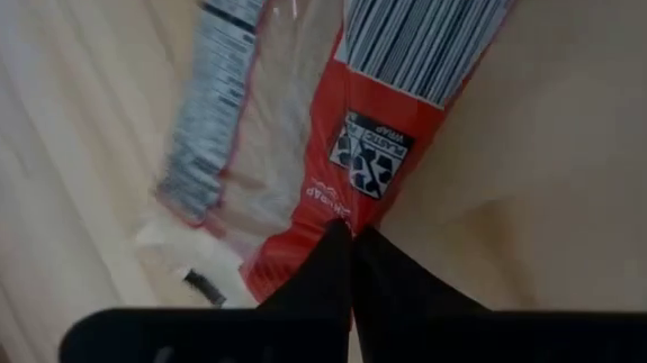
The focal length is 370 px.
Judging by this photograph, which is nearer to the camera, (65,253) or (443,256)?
(443,256)

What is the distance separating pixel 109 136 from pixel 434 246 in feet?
0.485

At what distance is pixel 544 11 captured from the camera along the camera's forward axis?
10.3 centimetres

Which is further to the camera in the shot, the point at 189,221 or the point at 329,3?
the point at 189,221

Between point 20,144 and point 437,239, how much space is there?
0.687ft

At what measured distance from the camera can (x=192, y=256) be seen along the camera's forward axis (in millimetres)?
162

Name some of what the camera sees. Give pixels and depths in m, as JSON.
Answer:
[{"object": "red popcorn bag", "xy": [407, 96], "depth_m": 0.097}]

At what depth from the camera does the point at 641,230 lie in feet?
0.345

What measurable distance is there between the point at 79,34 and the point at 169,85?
0.054 metres

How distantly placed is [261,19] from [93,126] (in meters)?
0.098

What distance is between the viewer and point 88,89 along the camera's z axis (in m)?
0.163

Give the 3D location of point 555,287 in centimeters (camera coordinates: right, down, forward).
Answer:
(7.4, 3.4, 11.6)

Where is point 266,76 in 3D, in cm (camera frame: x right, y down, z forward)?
(-2.1, -3.9, 13.4)

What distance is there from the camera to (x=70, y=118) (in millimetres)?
171

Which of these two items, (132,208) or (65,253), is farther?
(65,253)

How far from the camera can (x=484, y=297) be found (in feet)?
0.406

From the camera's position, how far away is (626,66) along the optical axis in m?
0.099

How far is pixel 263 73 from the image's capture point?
134 mm
